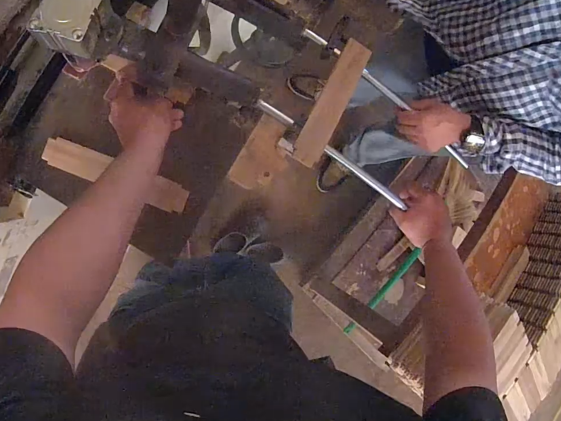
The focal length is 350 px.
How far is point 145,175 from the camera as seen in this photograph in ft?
1.365

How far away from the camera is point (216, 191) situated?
1365mm

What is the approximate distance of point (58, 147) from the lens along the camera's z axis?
0.465 metres

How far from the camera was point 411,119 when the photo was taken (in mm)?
613

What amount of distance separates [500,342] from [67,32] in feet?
2.810

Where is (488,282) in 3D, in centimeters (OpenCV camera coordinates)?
(55.9, 17.3, 80.3)

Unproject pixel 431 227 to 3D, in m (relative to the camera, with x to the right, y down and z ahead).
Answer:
(0.263, 0.025, 0.575)

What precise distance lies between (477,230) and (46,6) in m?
0.976

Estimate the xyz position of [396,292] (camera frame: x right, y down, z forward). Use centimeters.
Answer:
(50.3, 33.8, 142.8)

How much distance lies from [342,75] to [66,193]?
19.28 inches

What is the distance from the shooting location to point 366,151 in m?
1.322

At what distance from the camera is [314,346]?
1.500 metres

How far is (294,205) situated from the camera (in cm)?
144.4

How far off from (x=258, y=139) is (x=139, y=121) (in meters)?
0.190

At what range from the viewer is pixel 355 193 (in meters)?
1.467

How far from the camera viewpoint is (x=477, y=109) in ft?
2.049
